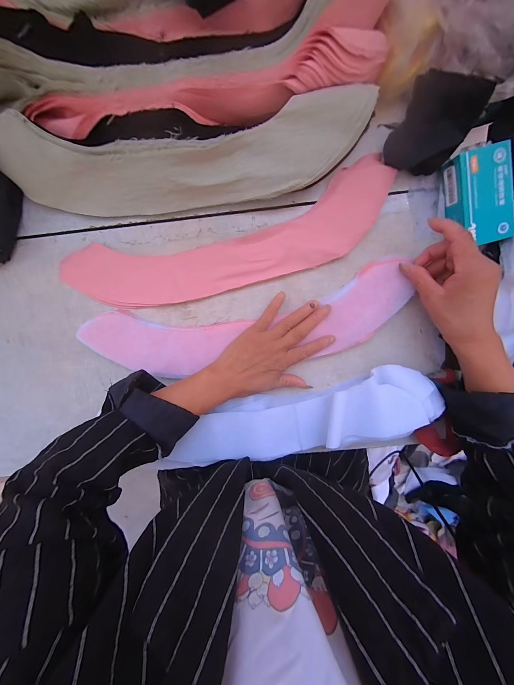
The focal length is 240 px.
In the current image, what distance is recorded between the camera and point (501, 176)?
0.859ft

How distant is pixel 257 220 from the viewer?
0.312m

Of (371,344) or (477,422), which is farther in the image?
(371,344)

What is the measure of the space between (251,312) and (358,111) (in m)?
0.244

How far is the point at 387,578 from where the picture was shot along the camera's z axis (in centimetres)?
17.0

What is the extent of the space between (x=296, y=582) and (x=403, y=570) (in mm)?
79

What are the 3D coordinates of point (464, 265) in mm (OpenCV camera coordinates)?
(205, -76, 236)

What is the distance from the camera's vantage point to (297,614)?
0.507 feet

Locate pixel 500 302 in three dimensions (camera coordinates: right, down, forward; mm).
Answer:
(308, -51, 302)

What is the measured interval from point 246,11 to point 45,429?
1.820 feet

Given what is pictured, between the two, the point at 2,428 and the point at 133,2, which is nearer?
the point at 133,2

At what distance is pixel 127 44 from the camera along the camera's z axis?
232mm

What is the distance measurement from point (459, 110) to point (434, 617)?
42.3 centimetres

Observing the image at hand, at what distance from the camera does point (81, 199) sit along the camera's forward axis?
29.1 centimetres

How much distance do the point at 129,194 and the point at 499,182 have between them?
41.8cm

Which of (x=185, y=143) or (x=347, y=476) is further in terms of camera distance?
(x=347, y=476)

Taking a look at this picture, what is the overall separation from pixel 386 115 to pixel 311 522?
446mm

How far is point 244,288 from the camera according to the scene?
321mm

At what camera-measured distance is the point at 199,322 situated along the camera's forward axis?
13.02 inches

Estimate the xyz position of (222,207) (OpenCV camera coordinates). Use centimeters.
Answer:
(-4.3, -17.2, 30.5)

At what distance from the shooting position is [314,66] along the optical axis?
0.753ft
